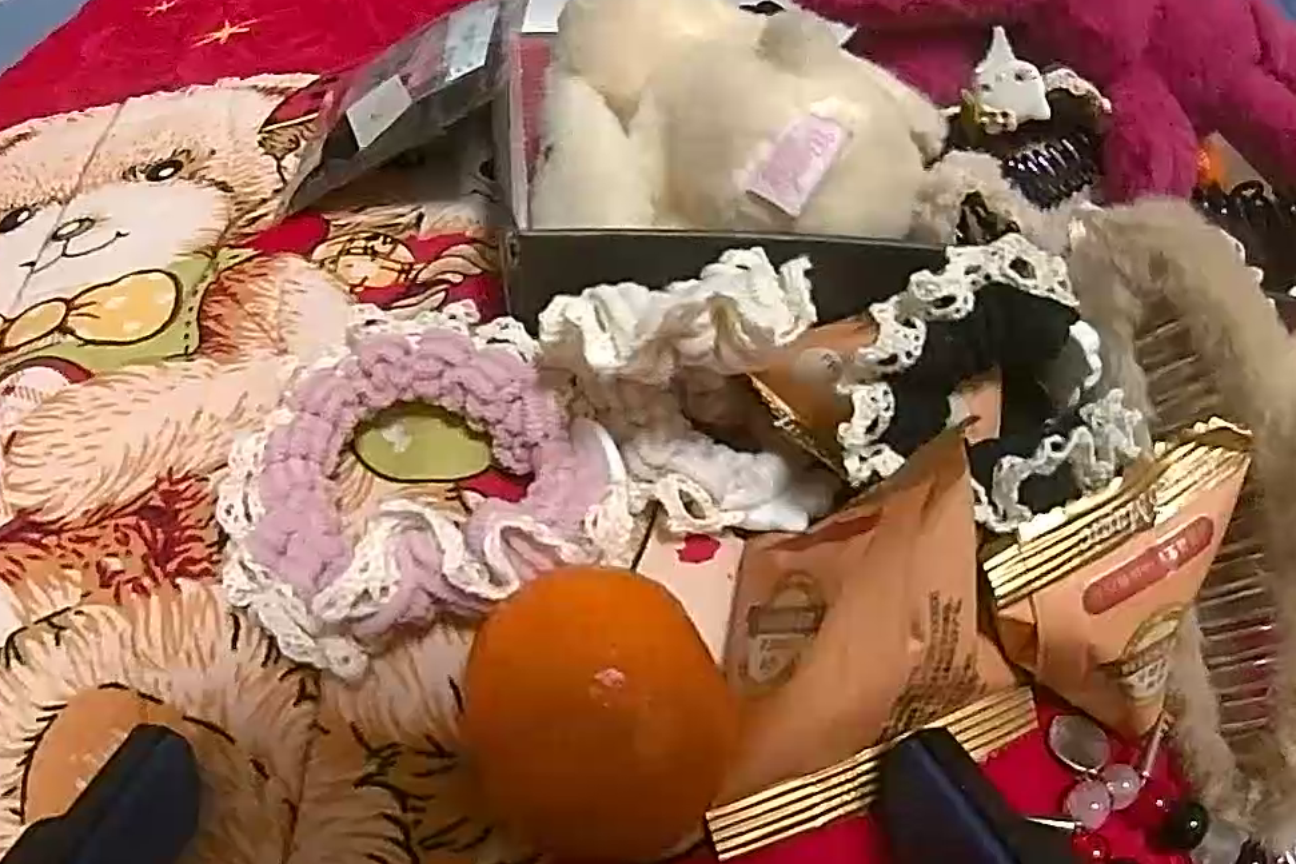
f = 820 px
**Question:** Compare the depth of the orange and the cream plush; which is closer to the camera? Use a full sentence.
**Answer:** In the comparison between the orange and the cream plush, the closer to the camera is the orange.

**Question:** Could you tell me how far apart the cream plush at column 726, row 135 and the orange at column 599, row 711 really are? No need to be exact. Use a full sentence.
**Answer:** The cream plush and the orange sit about 4 inches from each other.

